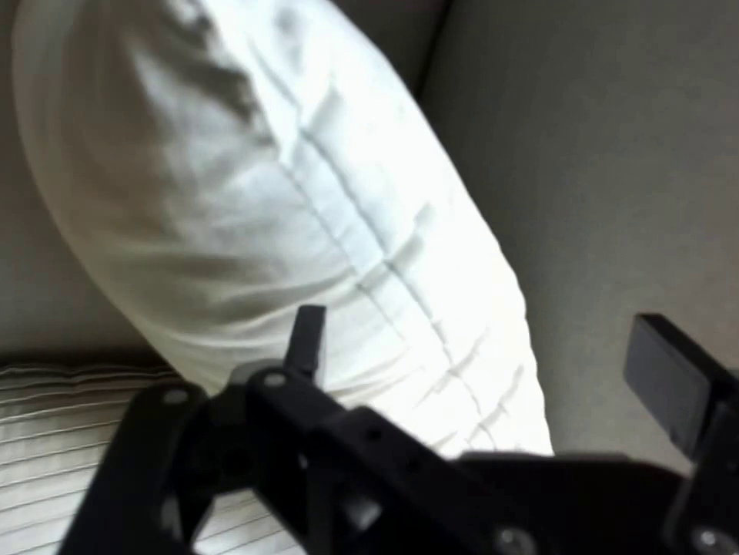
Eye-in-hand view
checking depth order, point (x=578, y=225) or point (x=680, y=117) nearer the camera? Point (x=680, y=117).
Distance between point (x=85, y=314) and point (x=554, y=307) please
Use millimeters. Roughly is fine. Approximately 327 millimeters.
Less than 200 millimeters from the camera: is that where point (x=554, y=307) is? No.
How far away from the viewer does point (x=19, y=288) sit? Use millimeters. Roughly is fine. Approximately 370 millimeters.
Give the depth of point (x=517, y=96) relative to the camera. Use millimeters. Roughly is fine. Approximately 344 millimeters.
